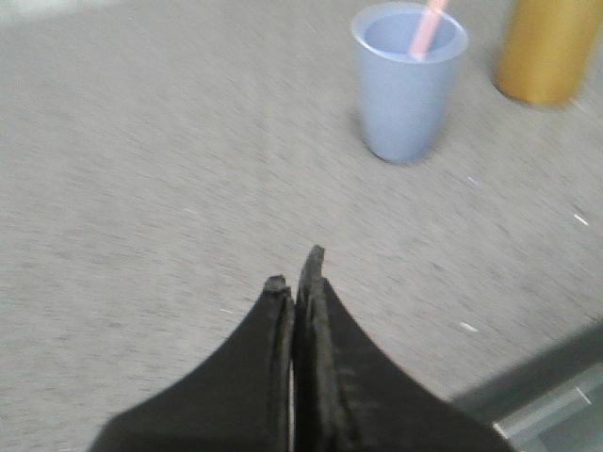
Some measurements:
Could you estimate how far point (x=360, y=381) is from the camera? Tell me briefly.
Close to 2.8 inches.
What's the depth of point (x=494, y=118) in this frame? Tell me briefly.
Maybe 17.5 inches.
Is point (x=4, y=246) at less than 27 inches from the camera?
yep
Guess how far point (x=271, y=328) is from the lens. Tell me briefly.
Roughly 3.6 inches.
Could you tell me how far apart point (x=4, y=246) and point (x=271, y=328) really are? Tell me briefly.
14.0 inches
Which is farther from the spot the photo was taken from, point (x=237, y=98) or point (x=307, y=191)? Answer in a sentence.
Point (x=237, y=98) is the more distant one.
Judging from the image, how far is point (x=360, y=381) from point (x=449, y=437)? Tell me briefly.
0.7 inches or so.
